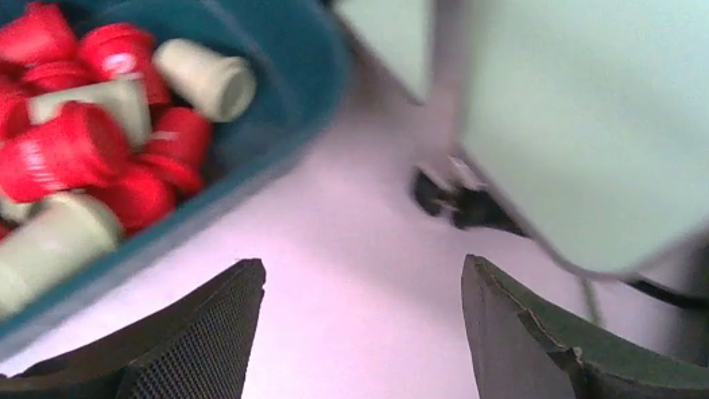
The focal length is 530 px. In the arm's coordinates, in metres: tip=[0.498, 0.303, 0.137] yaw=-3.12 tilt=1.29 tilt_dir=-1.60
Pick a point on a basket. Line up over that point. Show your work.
Basket: pixel (244, 11)
Spot straight below the gripper: (308, 344)
Error right in the image ≈ -0.045 m
Error up in the image ≈ 0.176 m
Image right, in the arm's axes = (cos(yaw), sin(yaw)) = (cos(-3.12), sin(-3.12)) = (-1.000, -0.022)
Image up, in the arm's axes = (-sin(yaw), cos(yaw)) = (0.022, -1.000)
Move = error right * image right + error up * image up = -0.045 * (-1.000, -0.022) + 0.176 * (0.022, -1.000) = (0.049, -0.175) m
Target = tip + move = (0.498, 0.303) + (0.049, -0.175) = (0.547, 0.128) m
Distance to move = sqrt(0.049^2 + (-0.175)^2) = 0.182 m
Lined up before moving (within 0.02 m)? 0.182 >= 0.02, so no
